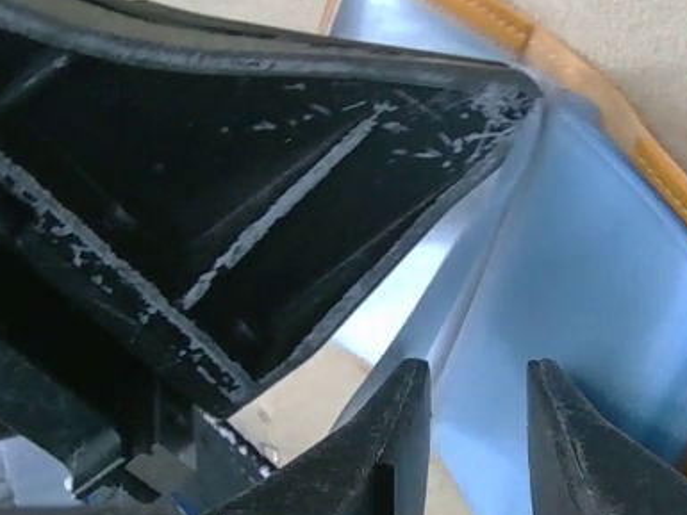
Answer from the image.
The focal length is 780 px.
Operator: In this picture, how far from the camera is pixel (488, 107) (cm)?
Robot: 14.7 cm
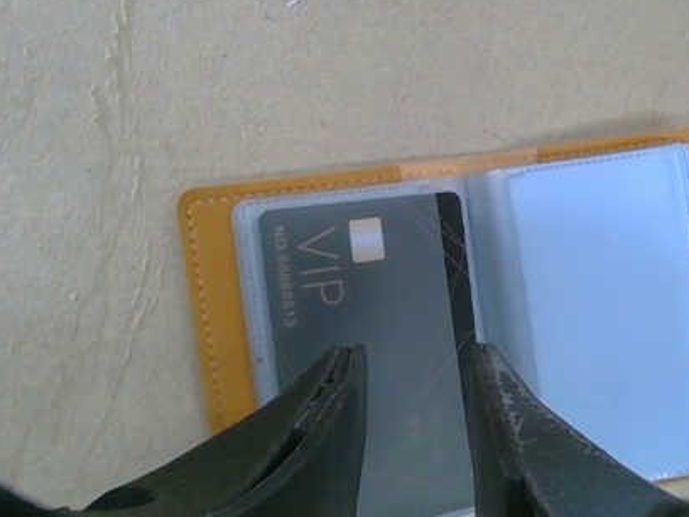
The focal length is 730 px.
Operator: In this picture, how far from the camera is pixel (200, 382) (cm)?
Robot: 18.9 cm
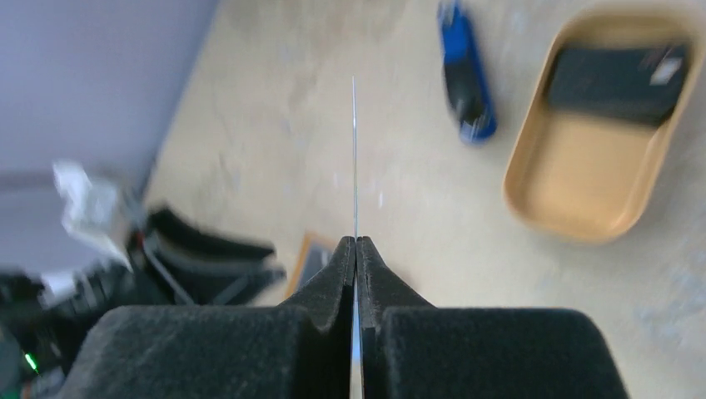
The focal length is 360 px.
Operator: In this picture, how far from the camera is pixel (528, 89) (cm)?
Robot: 35.6 cm
